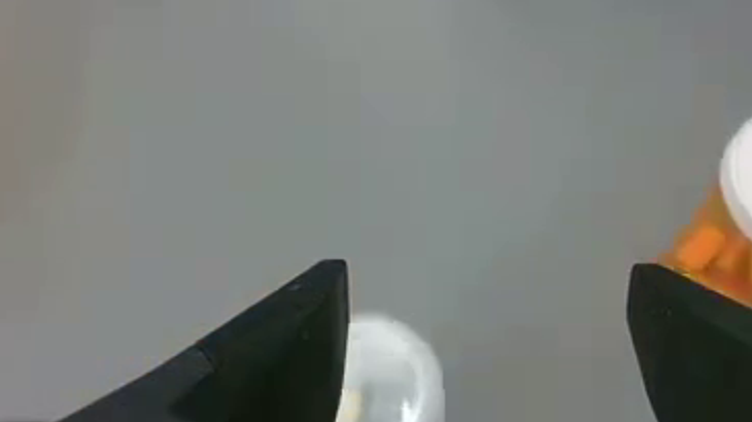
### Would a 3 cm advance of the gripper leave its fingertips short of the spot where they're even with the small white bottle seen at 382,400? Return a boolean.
False

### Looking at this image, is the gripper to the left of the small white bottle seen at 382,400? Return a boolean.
False

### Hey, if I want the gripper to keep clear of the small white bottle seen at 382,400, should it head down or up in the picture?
up

